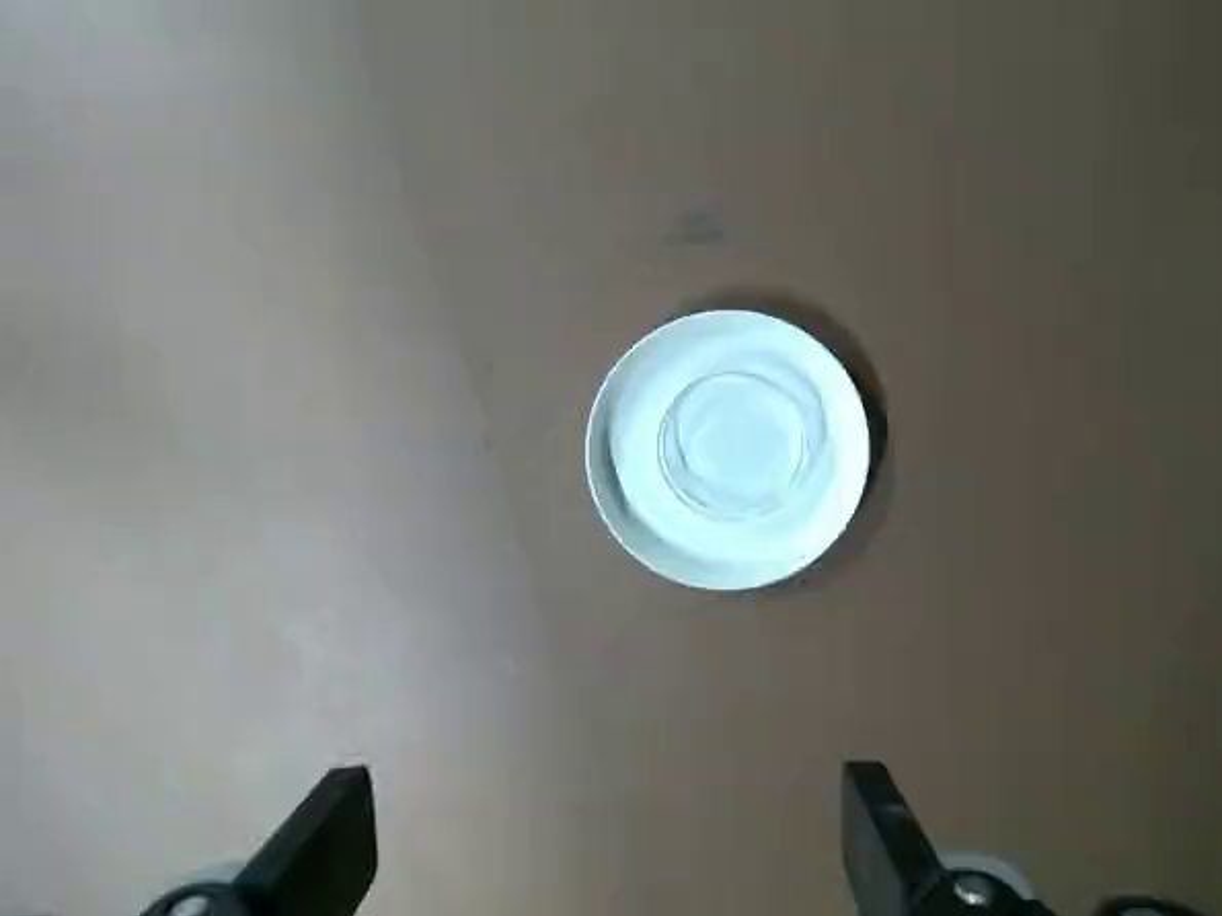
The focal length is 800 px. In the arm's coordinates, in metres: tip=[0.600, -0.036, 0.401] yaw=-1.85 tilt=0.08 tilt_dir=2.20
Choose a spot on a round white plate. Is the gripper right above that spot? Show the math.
Round white plate: at (728, 446)
Where the gripper would land: (678, 467)
Gap right in the picture ≈ 0.033 m
Gap up in the picture ≈ 0.015 m
Picture right, in the arm's axes = (cos(yaw), sin(yaw)) = (cos(-1.85), sin(-1.85)) = (-0.276, -0.961)
Picture up, in the arm's axes = (-sin(yaw), cos(yaw)) = (0.961, -0.276)
Move = gap right × picture right + gap up × picture up = 0.033 × (-0.276, -0.961) + 0.015 × (0.961, -0.276) = (0.005, -0.036) m
Goal = tip + move = (0.600, -0.036) + (0.005, -0.036) = (0.605, -0.072) m
Length of the move = √(0.005² + (-0.036)²) = 0.036 m
Lined up (within 0.02 m)? 0.036 ≥ 0.02, so no
